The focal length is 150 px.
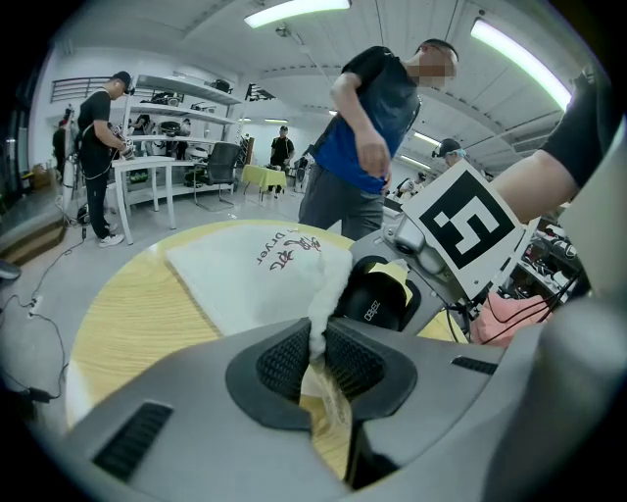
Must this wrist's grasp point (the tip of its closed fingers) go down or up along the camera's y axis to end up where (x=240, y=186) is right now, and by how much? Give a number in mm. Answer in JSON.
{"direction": "up", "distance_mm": 1665}

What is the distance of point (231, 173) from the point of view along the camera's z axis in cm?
210.4

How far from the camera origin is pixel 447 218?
0.287ft

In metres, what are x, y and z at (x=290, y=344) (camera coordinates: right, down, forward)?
(-0.014, 0.057, 0.077)

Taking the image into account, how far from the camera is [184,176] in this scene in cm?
203.4

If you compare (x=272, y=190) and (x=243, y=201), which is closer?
(x=243, y=201)

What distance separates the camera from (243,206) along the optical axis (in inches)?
99.66

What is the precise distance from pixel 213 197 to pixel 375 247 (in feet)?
10.600

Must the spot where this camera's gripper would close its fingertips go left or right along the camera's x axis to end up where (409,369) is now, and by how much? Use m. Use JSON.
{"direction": "right", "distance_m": 0.030}

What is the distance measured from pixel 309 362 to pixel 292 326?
3.8 centimetres

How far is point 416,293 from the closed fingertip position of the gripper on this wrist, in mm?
96

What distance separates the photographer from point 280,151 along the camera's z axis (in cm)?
318.7

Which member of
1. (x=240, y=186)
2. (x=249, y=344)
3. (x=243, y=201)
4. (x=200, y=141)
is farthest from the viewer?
(x=240, y=186)

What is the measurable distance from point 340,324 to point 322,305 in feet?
0.059

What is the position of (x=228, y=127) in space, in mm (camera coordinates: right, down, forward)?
(-1882, -2614, 2451)

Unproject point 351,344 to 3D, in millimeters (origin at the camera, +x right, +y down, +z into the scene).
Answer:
(21, 56, 74)

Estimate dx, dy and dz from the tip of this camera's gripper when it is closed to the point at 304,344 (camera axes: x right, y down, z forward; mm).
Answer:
(-15, 14, -18)

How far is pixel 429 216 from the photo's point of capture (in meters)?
0.096

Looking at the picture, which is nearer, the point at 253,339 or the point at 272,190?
the point at 253,339

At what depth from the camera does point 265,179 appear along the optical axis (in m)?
2.798

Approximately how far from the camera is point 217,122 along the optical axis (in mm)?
2036

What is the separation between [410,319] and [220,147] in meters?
2.528

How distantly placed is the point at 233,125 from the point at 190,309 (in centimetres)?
397.1

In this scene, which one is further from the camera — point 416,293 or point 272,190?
point 272,190

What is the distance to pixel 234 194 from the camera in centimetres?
296.6

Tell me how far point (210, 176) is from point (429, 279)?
250.3cm

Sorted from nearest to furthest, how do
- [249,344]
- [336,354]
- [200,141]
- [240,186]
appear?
[249,344] → [336,354] → [200,141] → [240,186]
